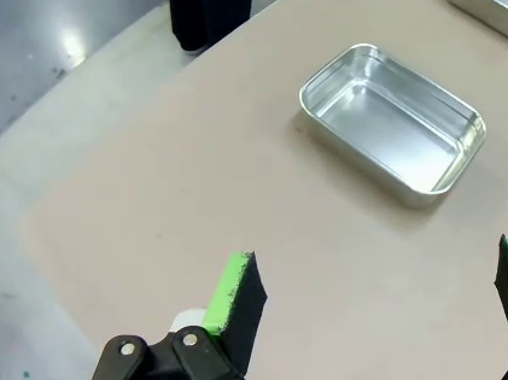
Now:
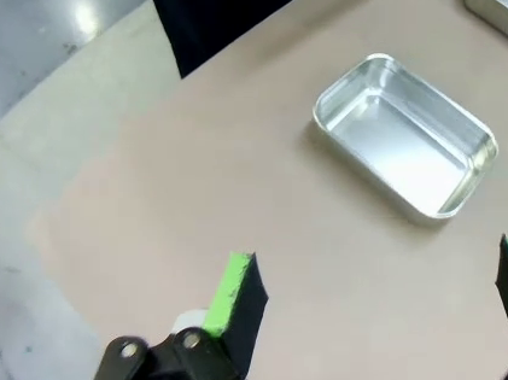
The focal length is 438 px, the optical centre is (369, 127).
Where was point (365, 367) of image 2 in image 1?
[364, 354]
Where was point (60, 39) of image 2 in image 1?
[49, 64]
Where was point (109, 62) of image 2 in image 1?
[98, 84]
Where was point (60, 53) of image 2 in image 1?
[49, 78]
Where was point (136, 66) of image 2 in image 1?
[125, 88]
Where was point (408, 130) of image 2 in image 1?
[396, 117]
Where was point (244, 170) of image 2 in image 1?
[233, 161]
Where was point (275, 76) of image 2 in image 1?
[262, 71]
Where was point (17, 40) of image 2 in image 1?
[6, 65]
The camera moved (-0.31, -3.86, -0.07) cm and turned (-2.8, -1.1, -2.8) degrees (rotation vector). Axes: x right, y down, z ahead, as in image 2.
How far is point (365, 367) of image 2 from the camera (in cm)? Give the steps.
Match in image 1: (364, 354)
Lens distortion: too large to triangulate
Depth ≈ 37.4 cm
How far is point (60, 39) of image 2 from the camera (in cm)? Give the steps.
Match in image 1: (49, 64)
Lens distortion: too large to triangulate
Depth ≈ 156.7 cm
